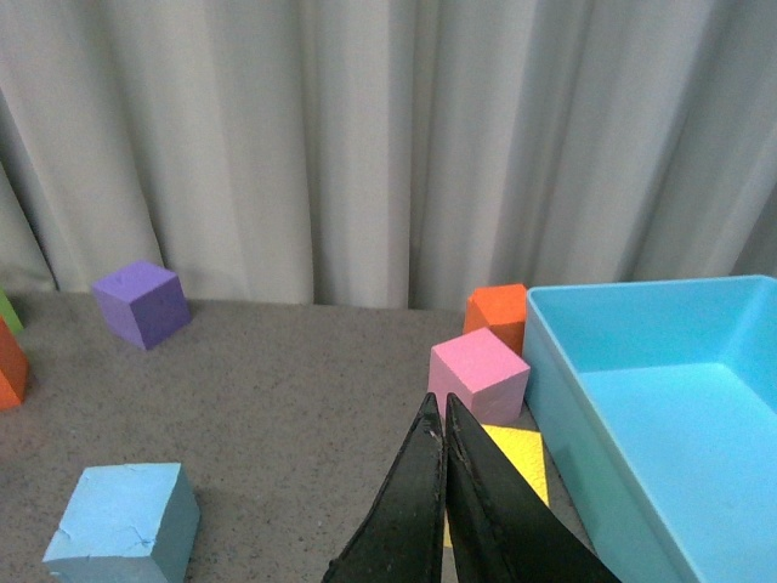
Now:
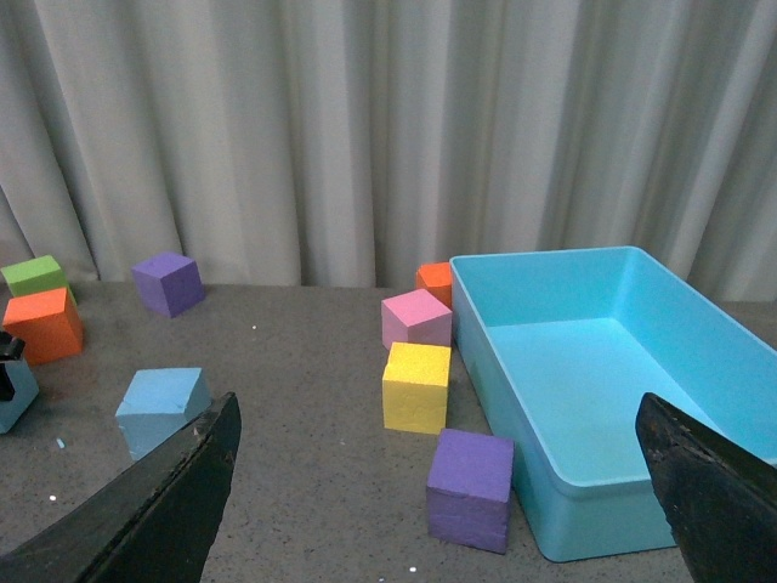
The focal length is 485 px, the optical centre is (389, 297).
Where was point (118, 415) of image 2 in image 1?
[49, 559]
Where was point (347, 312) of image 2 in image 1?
[376, 346]
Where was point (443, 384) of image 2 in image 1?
hidden
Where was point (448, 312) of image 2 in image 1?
[525, 368]
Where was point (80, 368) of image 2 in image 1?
[17, 431]
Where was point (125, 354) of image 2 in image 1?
[82, 407]
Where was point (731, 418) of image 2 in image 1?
out of view
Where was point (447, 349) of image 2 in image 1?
[534, 433]
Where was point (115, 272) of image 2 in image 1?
[77, 281]
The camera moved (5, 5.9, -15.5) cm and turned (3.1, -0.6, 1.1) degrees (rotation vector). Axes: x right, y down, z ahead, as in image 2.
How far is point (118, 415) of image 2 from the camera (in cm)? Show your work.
Same point in image 1: (49, 559)
Lens distortion: small
Corrected for the turn = (49, 559) rotated by (-3.1, 0.6, -1.1) degrees = (51, 599)
Parallax in y = 599 - 415 = 184 px
Pixels from centre = 599 - 297 = 302 px
Depth = (focal length * move down - pixels from centre * move ahead) / parallax = (485 * 5.9 - 302 * (-15.5)) / 184 = (2861.5 - (-4681)) / 184 = 7542.5 / 184 = 41.0 cm
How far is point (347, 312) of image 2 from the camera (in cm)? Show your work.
Same point in image 1: (376, 346)
Lens distortion: small
Corrected for the turn = (376, 346) rotated by (-3.1, 0.6, -1.1) degrees = (382, 373)
Parallax in y = 373 - 312 = 61 px
Pixels from centre = 373 - 297 = 76 px
Depth = (focal length * move down - pixels from centre * move ahead) / parallax = (485 * 5.9 - 76 * (-15.5)) / 61 = (2861.5 - (-1178)) / 61 = 4039.5 / 61 = 66.2 cm
